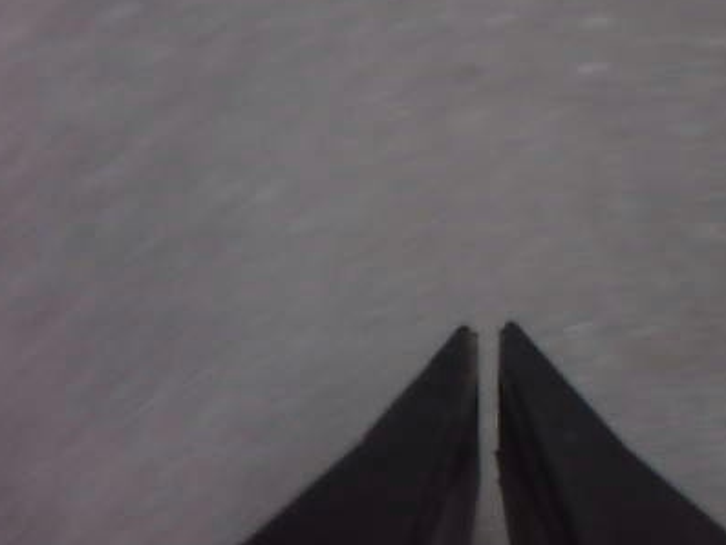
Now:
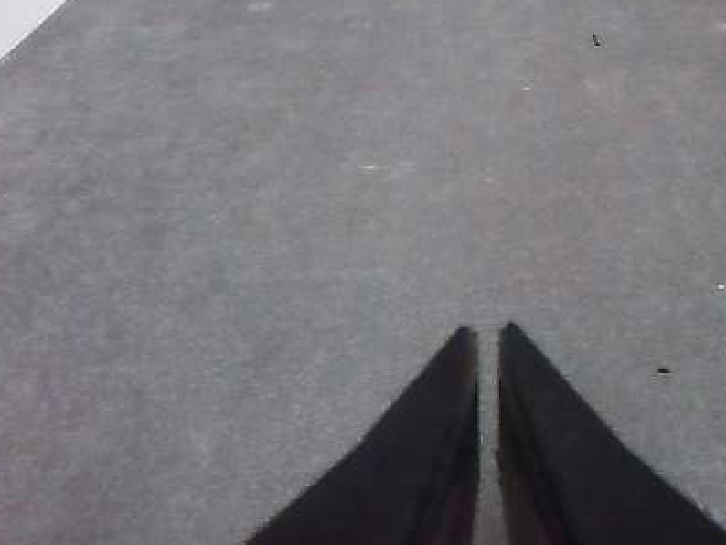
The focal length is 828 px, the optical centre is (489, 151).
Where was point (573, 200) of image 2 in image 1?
[442, 233]
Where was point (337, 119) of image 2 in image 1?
[200, 136]
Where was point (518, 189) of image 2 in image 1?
[388, 219]
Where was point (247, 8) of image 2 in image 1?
[107, 8]
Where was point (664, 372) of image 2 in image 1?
hidden
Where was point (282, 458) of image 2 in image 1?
[122, 503]
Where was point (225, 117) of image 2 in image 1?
[76, 127]
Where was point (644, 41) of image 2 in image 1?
[518, 75]
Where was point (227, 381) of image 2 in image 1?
[64, 419]
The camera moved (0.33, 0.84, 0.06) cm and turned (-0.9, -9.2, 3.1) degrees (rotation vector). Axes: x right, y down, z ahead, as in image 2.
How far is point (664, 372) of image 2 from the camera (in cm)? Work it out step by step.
Same point in image 1: hidden, so can't triangulate
Depth ≈ 27.3 cm
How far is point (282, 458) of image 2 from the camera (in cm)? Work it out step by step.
Same point in image 1: (122, 503)
Lens distortion: small
Without the rotation = (122, 503) rotated by (0.9, 9.2, -3.1) degrees = (291, 484)
Parallax in y = 484 - 458 = 26 px
Pixels from centre = 484 - 151 = 333 px
Depth = (focal length · move down - pixels from centre · move ahead) / parallax = (828 · 0.84 - 333 · 0.06) / 26 = (695.52 - 19.98) / 26 = 675.54 / 26 = 26.0 cm
